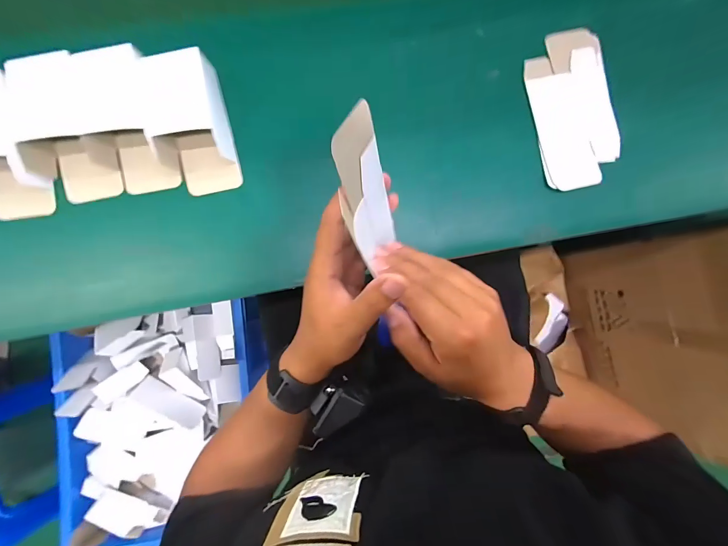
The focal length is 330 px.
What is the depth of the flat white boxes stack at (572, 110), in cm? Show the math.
Edges: (557, 32), (590, 186)
Actual size ≈ 20.3 cm
Apparent size = √((590 - 557)² + (186 - 32)²) = 157 px
Depth = focal length × actual size / apparent size = 330 × 20.3 / 157 = 42.7 cm
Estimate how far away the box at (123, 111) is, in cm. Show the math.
Edges: (92, 50), (146, 193)
Actual size ≈ 17.1 cm
Apparent size = √((146 - 92)² + (193 - 50)²) = 153 px
Depth = focal length × actual size / apparent size = 330 × 17.1 / 153 = 36.9 cm
